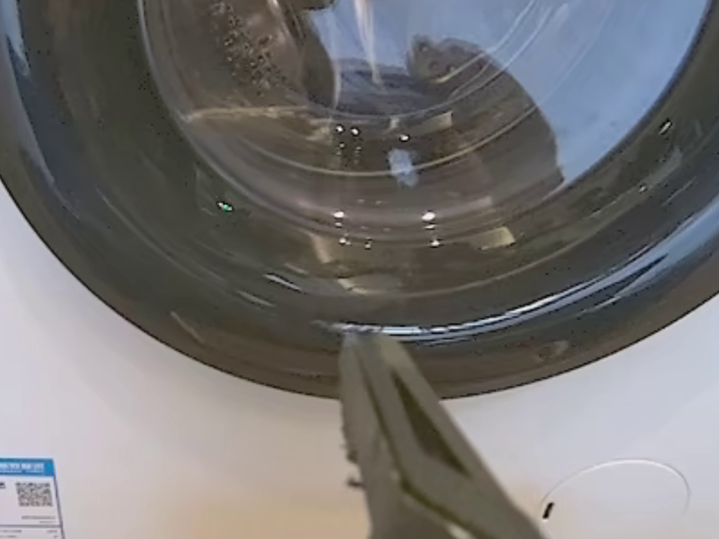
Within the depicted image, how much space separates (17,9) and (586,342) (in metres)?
0.382

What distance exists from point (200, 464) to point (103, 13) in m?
0.341

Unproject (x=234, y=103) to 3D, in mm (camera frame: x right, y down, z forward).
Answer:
(-72, -97, 511)

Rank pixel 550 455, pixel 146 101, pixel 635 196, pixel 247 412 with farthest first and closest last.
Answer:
1. pixel 550 455
2. pixel 247 412
3. pixel 635 196
4. pixel 146 101

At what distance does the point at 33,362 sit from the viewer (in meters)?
0.571

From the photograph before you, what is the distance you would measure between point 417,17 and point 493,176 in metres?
0.107

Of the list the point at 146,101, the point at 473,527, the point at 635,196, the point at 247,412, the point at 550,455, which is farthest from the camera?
the point at 550,455

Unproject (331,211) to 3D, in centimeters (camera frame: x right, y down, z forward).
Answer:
(-1.8, -3.6, 54.7)

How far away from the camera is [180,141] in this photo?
0.503 meters

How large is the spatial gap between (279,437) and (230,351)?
0.115m

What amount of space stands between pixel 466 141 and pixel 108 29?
0.221 metres

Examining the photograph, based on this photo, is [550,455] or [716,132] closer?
[716,132]

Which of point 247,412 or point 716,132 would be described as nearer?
point 716,132

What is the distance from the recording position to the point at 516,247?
0.553 metres

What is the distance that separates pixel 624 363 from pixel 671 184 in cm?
15.0

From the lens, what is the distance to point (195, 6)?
47.6 centimetres

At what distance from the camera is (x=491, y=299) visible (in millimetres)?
559

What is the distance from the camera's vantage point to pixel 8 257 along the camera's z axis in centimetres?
52.2

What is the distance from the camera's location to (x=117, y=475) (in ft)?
2.102

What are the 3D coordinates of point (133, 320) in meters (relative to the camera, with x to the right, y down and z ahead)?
(-0.136, 0.031, 0.526)

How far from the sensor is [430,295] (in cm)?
55.6

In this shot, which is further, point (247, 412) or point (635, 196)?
point (247, 412)

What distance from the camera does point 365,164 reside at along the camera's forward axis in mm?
547
